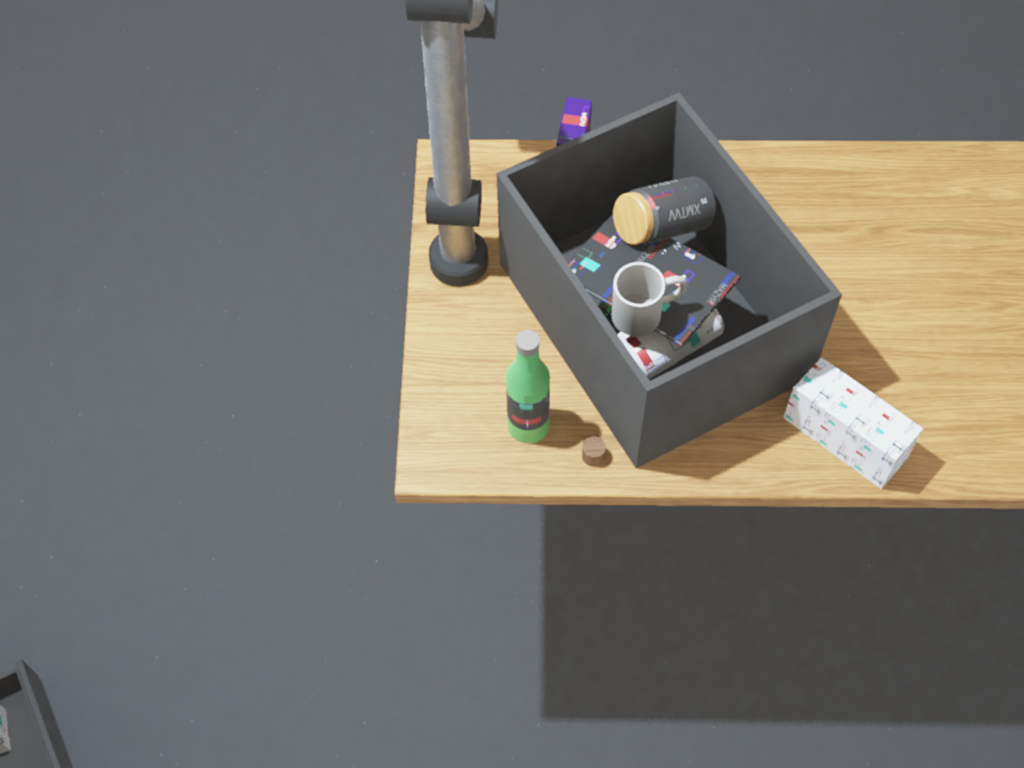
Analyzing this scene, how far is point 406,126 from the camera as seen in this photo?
10.833 feet

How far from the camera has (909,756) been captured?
2527 mm

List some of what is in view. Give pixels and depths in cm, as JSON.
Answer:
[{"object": "book", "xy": [670, 261], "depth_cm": 191.8}, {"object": "cylinder", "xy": [593, 451], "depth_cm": 188.6}]

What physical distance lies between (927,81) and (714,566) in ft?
4.655

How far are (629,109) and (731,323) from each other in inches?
56.08

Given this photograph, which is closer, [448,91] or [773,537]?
[448,91]

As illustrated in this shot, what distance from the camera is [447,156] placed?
6.016ft

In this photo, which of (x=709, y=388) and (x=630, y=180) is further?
(x=630, y=180)

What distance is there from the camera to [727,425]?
193.7 centimetres

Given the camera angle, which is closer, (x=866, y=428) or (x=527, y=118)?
(x=866, y=428)

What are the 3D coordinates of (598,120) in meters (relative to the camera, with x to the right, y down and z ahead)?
(0.210, -0.640, 3.303)

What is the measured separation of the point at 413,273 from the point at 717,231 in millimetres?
463

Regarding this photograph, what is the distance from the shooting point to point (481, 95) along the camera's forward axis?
10.984 feet

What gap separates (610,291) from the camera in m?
1.892

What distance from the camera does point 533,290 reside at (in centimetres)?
197.8

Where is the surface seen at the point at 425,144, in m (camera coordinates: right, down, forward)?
(-0.140, -0.388, 2.201)

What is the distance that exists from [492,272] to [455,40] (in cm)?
47.7

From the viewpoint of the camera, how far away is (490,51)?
3420 millimetres
